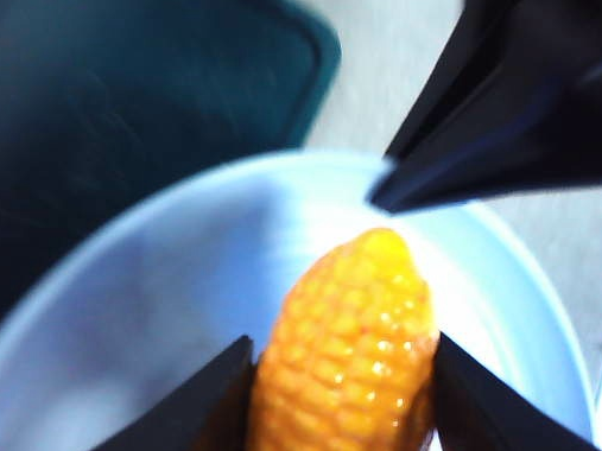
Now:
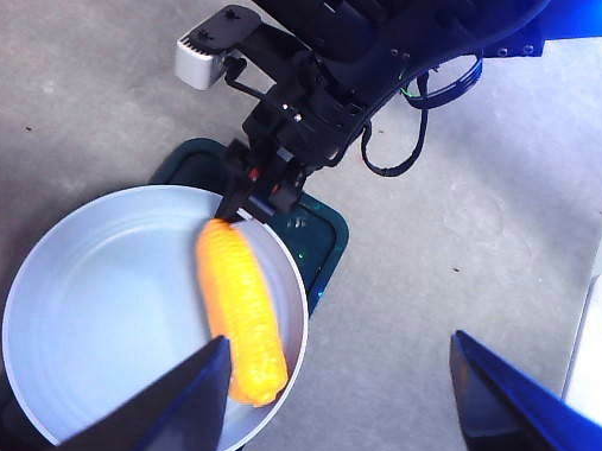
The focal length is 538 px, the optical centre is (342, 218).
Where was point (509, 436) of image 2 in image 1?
on the gripper
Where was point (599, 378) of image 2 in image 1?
out of view
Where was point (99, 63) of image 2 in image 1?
out of view
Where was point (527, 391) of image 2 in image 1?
on the gripper
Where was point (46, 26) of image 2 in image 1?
out of view
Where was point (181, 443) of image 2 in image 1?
on the gripper
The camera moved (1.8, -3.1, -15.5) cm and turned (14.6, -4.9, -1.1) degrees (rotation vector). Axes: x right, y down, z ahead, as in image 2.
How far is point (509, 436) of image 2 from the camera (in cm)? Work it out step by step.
Match in image 1: it moves with the camera, so can't triangulate
Estimated depth ≈ 8.8 cm
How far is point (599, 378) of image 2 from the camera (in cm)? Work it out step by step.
Match in image 1: out of view, so can't triangulate
Estimated depth ≈ 49.1 cm
